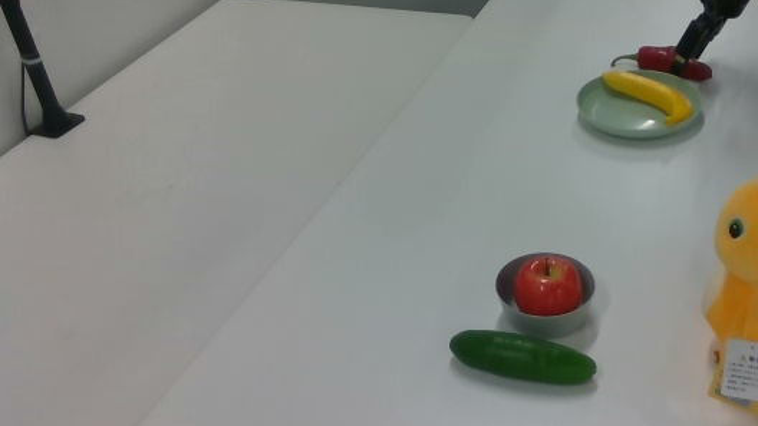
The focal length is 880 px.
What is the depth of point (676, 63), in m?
1.457
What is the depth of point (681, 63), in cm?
145.3
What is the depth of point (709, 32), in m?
1.427
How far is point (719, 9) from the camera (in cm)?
138.9
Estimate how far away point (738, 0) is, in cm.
137.6
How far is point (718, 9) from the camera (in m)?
1.390
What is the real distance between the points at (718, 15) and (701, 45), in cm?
5.8
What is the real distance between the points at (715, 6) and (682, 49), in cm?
8.3
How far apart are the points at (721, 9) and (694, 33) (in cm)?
5.6
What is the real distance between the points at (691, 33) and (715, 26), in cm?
5.5
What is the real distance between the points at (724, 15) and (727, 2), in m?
0.023
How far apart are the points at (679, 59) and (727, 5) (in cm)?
11.7
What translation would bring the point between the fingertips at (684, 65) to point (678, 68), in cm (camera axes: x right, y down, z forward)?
-2.1, 1.2, -4.5
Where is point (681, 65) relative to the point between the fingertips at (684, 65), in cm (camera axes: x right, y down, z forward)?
-1.8, 0.9, -5.1
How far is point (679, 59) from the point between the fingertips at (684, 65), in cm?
5.6
